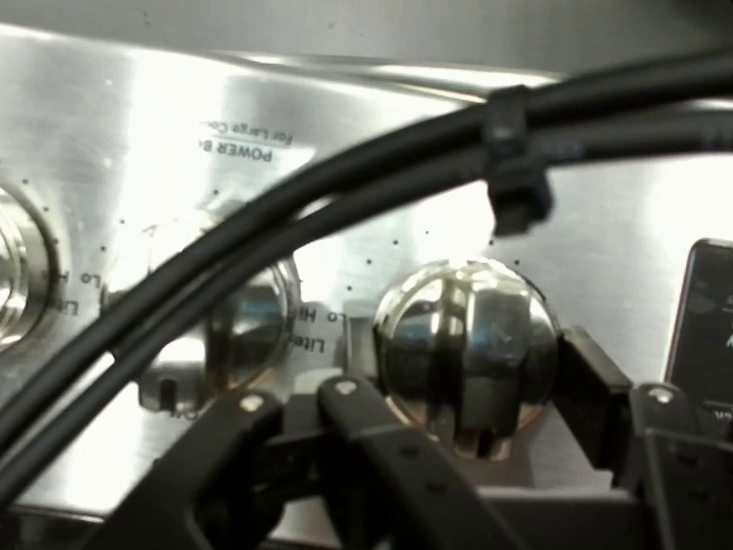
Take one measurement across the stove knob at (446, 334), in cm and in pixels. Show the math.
Actual span ≈ 5.0 cm
Edge pixels: (385, 293), (544, 400)
Apparent span = √((544 − 385)² + (400 − 293)²) = 192 px
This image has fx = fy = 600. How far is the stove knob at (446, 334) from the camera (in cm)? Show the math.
Distance from the camera = focal length × actual span ÷ apparent span = 600 × 5.0 ÷ 192 = 15.6 cm
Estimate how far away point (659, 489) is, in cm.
9.2
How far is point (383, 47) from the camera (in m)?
1.029
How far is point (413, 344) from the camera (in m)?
0.153
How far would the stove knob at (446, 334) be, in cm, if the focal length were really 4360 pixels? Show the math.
Distance from the camera = focal length × actual span ÷ apparent span = 4360 × 5.0 ÷ 192 = 113.5 cm
